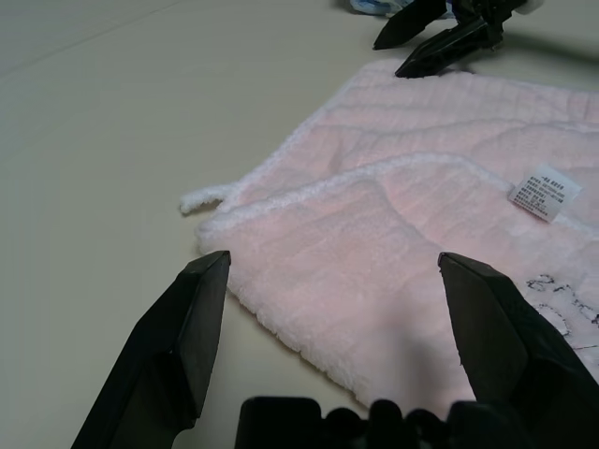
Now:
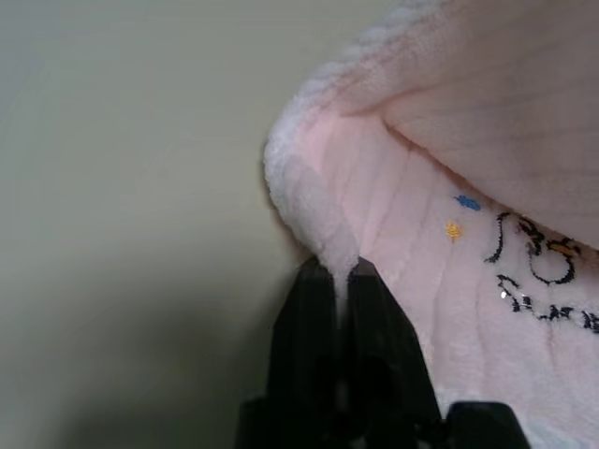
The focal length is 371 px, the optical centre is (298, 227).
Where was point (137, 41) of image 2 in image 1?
[154, 76]
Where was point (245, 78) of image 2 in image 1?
[215, 77]
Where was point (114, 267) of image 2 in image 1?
[190, 149]
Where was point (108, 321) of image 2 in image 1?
[196, 163]
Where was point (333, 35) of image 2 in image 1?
[253, 47]
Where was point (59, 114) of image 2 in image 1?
[135, 111]
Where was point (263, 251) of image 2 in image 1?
[250, 130]
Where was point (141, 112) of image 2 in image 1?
[172, 101]
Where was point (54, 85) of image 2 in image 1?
[126, 102]
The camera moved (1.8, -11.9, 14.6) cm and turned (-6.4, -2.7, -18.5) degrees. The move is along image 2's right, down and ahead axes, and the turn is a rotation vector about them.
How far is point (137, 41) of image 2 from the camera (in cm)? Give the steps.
Same point in image 1: (154, 76)
Lens distortion: small
Without the rotation = (154, 76) rotated by (6.4, 2.7, 18.5) degrees = (230, -9)
Parallax in x = 230 − 137 = 93 px
Pixels from centre = 230 − 298 = -68 px
Depth = (focal length × move right − pixels from centre × move ahead) ÷ parallax = (371 × 1.8 − (-68) × 14.6) ÷ 93 = (667.8 − (-992.8)) ÷ 93 = 1660.6 ÷ 93 = 17.9 cm
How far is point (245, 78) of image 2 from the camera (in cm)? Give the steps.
Same point in image 1: (215, 77)
Lens distortion: small
Without the rotation = (215, 77) rotated by (6.4, 2.7, 18.5) degrees = (290, 11)
Parallax in y = 11 − 78 = -67 px
Pixels from centre = 11 − 227 = -216 px
Depth = (focal length × move down − pixels from centre × move ahead) ÷ parallax = (371 × (-11.9) − (-216) × 14.6) ÷ (-67) = (-4414.9 − (-3153.6)) ÷ (-67) = -1261.3 ÷ (-67) = 18.8 cm
